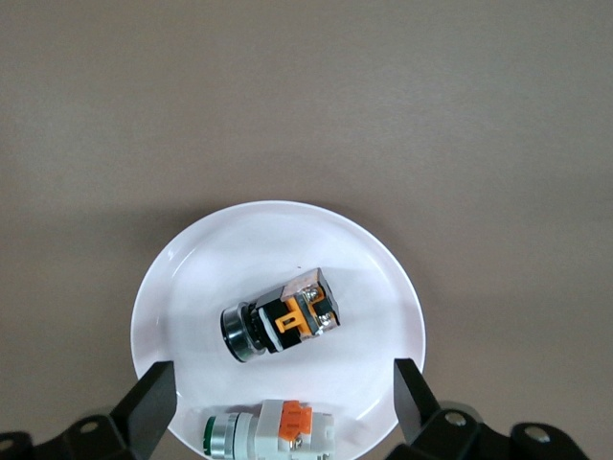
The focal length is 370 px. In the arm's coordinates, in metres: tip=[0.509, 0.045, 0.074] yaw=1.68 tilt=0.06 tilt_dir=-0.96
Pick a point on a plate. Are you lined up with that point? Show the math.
Plate: pixel (247, 248)
Going straight down, the gripper lands at: (293, 325)
Error right in the picture ≈ -0.031 m
Error up in the picture ≈ 0.038 m
Picture right, in the arm's axes = (cos(yaw), sin(yaw)) = (cos(1.68), sin(1.68)) = (-0.109, 0.994)
Picture up, in the arm's axes = (-sin(yaw), cos(yaw)) = (-0.994, -0.109)
Move = error right × picture right + error up × picture up = -0.031 × (-0.109, 0.994) + 0.038 × (-0.994, -0.109) = (-0.034, -0.035) m
Goal = tip + move = (0.509, 0.045) + (-0.034, -0.035) = (0.475, 0.010) m
Length of the move = √((-0.034)² + (-0.035)²) = 0.049 m
Lined up (within 0.02 m)? 0.049 ≥ 0.02, so no
